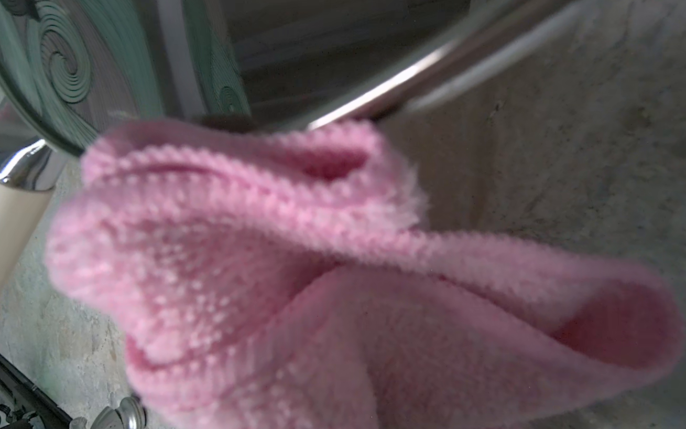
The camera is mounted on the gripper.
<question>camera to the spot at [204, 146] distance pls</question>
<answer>5.3 cm</answer>
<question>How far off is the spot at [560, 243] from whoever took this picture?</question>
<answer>11.5 cm</answer>
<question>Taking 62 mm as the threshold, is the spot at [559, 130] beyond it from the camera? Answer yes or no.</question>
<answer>yes</answer>
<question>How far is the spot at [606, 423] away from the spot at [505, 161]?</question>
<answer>8.2 cm</answer>
